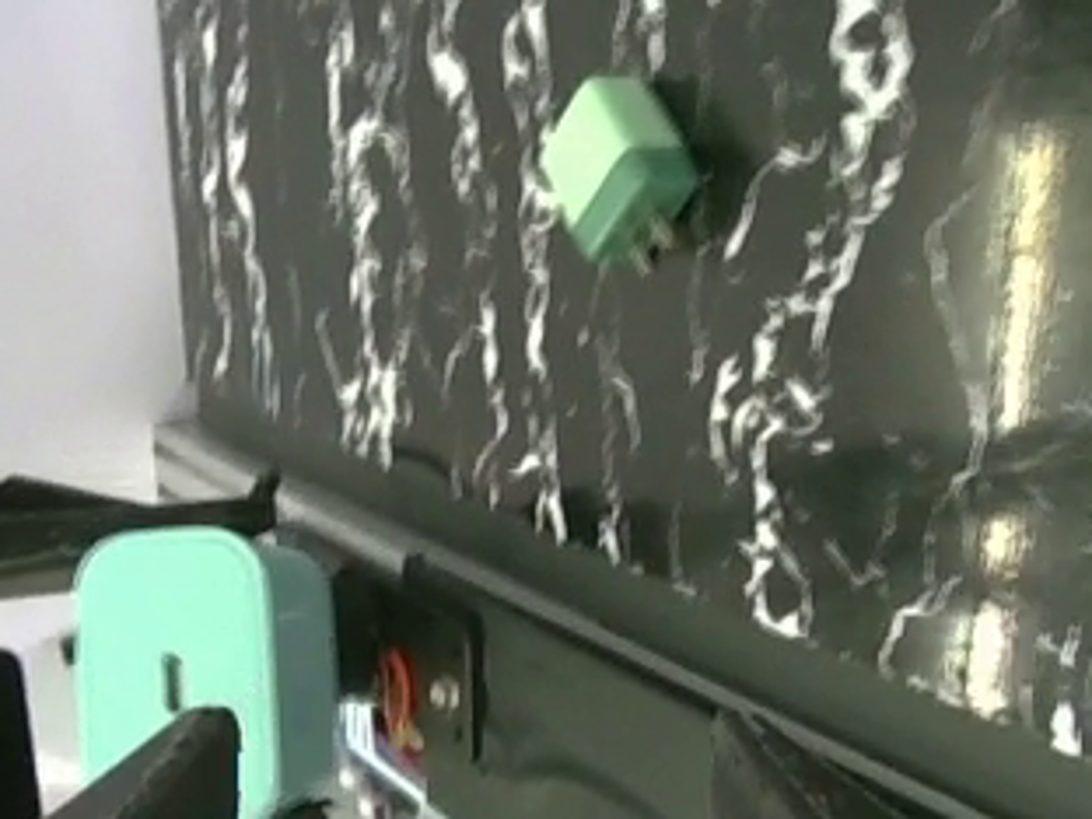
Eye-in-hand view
Input: How wide should I open the fingers to get around the green plug at column 617, row 166?
Output: That'd be about 4.4 centimetres.
Input: Calculate the distance from the green plug at column 617, row 166 to the teal charger plug at column 197, row 614.
Output: They're about 28.2 centimetres apart.
Input: How much distance separates the camera from the teal charger plug at column 197, row 614?
Output: About 18.9 centimetres from the camera.
